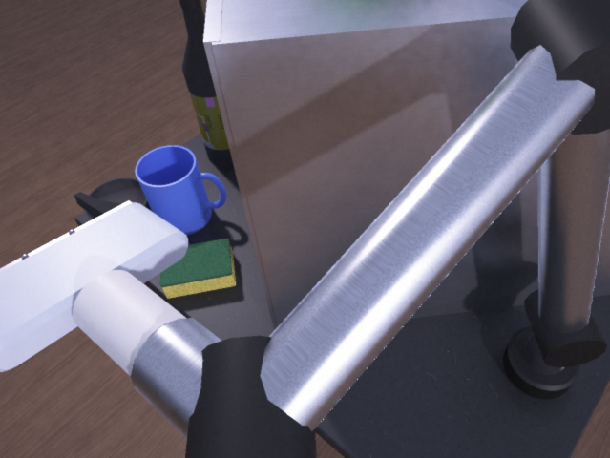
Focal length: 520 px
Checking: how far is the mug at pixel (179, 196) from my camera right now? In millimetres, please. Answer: about 775 mm
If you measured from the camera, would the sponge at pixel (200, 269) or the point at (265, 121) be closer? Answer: the point at (265, 121)
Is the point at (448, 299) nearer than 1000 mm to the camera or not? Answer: yes
